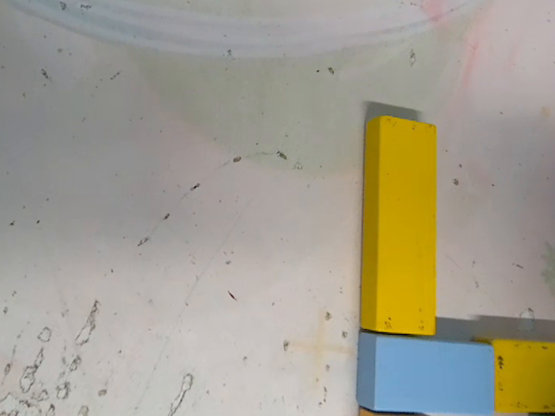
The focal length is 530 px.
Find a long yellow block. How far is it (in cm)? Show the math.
Pixel: (399, 143)
Opposite edges: (363, 225), (436, 226)
Apparent size = sqrt((436 - 363)^2 + (226 - 225)^2) = 73 px
Real size: about 3.3 cm
Depth = focal length * real size / apparent size = 530 * 3.3 / 73 = 24.0 cm
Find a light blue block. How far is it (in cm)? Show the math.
Pixel: (415, 372)
Opposite edges: (358, 371), (493, 376)
Apparent size = sqrt((493 - 358)^2 + (376 - 371)^2) = 135 px
Real size: about 6.2 cm
Depth = focal length * real size / apparent size = 530 * 6.2 / 135 = 24.3 cm
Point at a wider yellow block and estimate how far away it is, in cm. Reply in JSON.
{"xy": [547, 372], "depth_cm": 24.5}
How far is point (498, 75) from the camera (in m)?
0.282
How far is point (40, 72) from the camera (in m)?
0.215
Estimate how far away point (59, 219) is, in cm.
20.8
